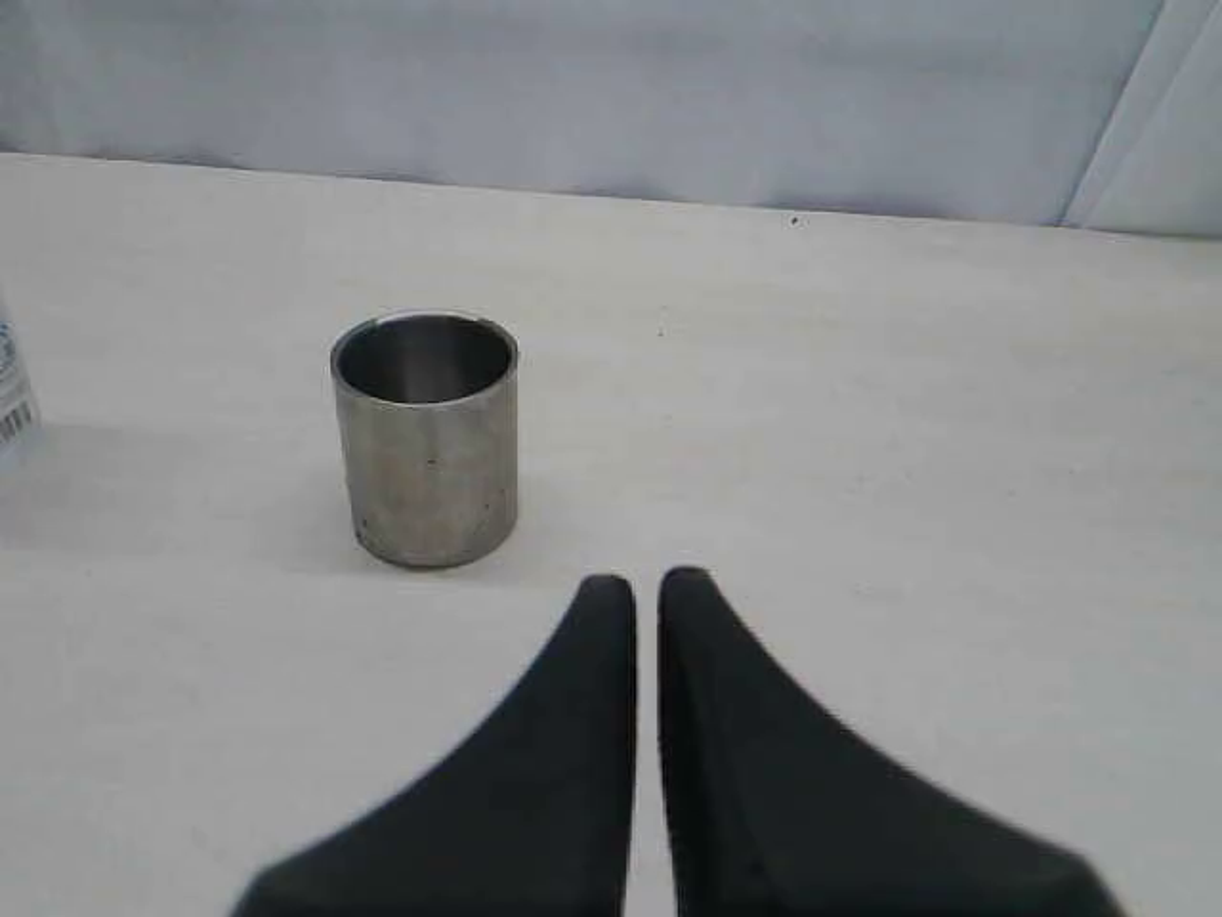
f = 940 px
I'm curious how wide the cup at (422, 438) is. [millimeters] Close to 65 mm.
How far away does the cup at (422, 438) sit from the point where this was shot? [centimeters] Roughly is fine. Around 33 cm.
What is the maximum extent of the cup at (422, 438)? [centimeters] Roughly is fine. Best guess, 10 cm.
